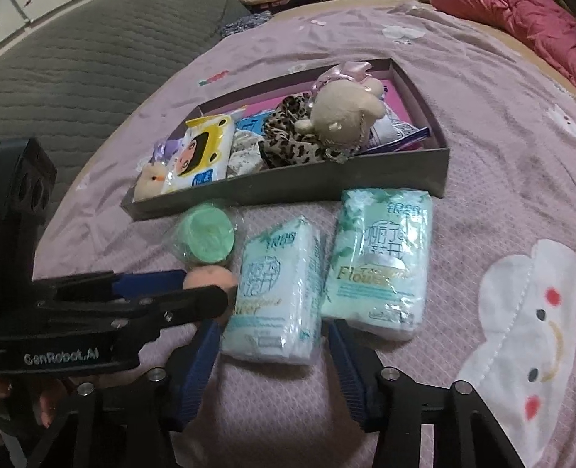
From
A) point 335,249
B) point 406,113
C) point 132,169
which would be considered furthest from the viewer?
point 132,169

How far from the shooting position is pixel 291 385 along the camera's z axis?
11.8 cm

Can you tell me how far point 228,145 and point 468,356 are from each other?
233mm

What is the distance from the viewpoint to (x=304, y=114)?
205 mm

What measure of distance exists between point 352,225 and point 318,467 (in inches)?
5.06

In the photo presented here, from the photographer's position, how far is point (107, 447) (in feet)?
0.134

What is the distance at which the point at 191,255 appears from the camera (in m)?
0.151

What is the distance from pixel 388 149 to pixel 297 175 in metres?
0.069

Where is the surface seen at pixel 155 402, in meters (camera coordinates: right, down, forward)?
(-0.040, 0.050, 0.057)

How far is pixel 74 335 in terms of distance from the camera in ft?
0.201

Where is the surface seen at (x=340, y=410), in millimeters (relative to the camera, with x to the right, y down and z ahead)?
(27, 86, 102)

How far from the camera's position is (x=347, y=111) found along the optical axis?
0.138 metres

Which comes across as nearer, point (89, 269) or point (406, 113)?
point (406, 113)

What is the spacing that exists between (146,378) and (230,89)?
1.564 ft

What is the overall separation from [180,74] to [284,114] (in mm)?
673

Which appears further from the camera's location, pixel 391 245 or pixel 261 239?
pixel 261 239

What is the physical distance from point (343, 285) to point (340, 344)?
0.033m

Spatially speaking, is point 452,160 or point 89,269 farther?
point 89,269

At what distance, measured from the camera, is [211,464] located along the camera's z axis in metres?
0.102

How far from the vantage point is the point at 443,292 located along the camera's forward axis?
120mm

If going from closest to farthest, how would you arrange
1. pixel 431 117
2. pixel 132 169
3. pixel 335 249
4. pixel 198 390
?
1. pixel 198 390
2. pixel 335 249
3. pixel 431 117
4. pixel 132 169

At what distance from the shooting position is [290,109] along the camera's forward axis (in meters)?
0.218

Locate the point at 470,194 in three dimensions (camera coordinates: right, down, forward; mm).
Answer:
(126, -30, 143)
